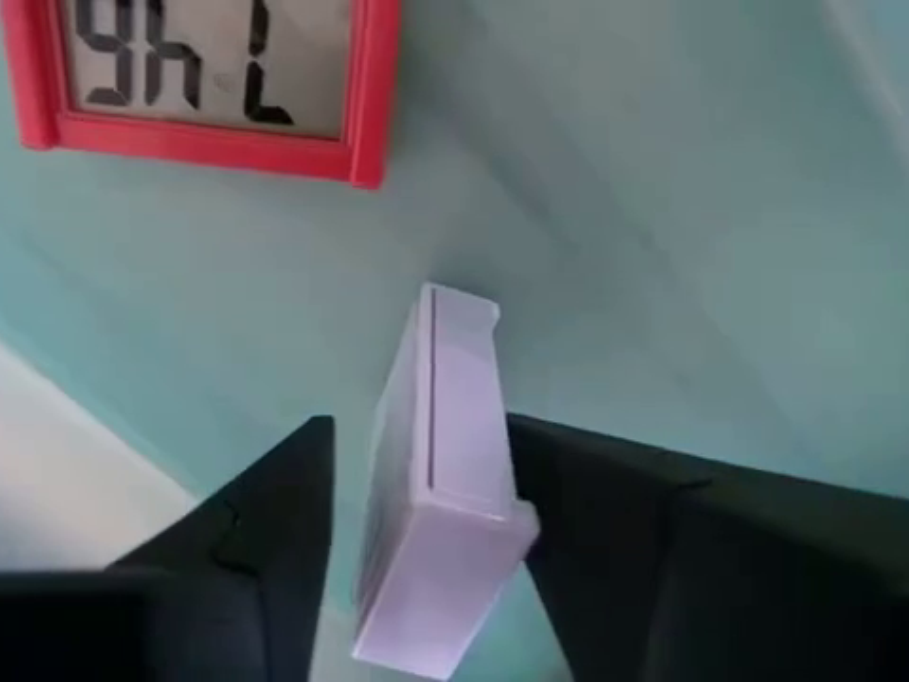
- How far laterally do the gripper fingers have to travel to be aligned with the red-framed display near [207, 86]?
- For the red-framed display near [207, 86]: 0.036 m to the left.
- Tell me the up/down offset of the red-framed display near [207, 86] relative to the end effector's line of sight in the wrist image.
- 0.059 m up in the tool frame.
- Is the fingertip distance to the lavender block near [434, 474] shorter than 0.01 m?
- No.
- What's the forward offset of the red-framed display near [207, 86] from the fingertips along the tool axis?
- 0.011 m from the fingertips.
